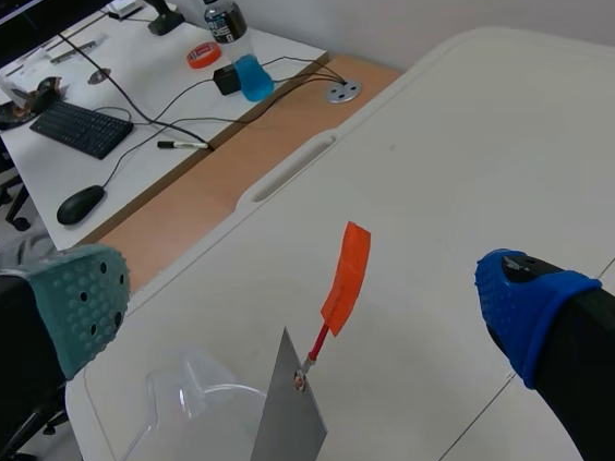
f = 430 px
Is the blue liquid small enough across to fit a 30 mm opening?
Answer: No
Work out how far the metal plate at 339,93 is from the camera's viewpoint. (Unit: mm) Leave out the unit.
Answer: 849
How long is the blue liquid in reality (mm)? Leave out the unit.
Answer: 90
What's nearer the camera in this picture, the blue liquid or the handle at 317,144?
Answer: handle
